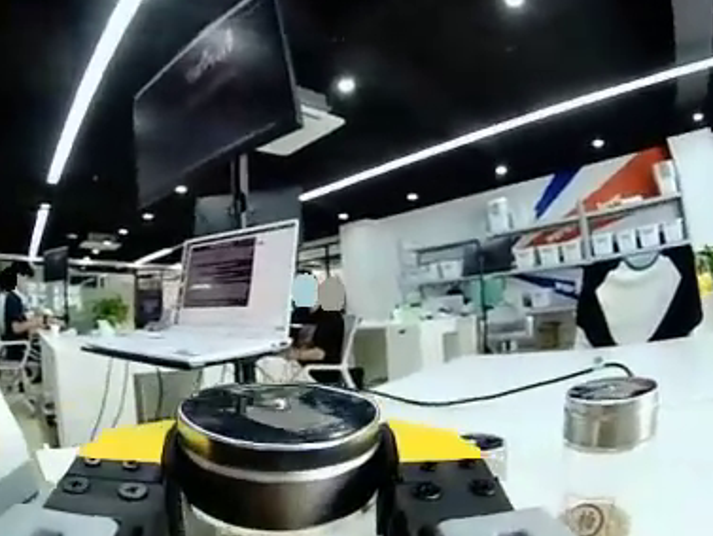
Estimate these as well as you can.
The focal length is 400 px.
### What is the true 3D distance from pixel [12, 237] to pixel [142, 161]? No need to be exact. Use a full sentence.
Going straight from pixel [12, 237] to pixel [142, 161] covers 6.1 meters.

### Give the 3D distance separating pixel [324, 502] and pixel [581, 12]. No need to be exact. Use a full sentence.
The real-world distance between pixel [324, 502] and pixel [581, 12] is approximately 3.6 meters.

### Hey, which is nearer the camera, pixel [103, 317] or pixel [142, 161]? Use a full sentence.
Between pixel [103, 317] and pixel [142, 161], the one more in the foreground is pixel [142, 161].

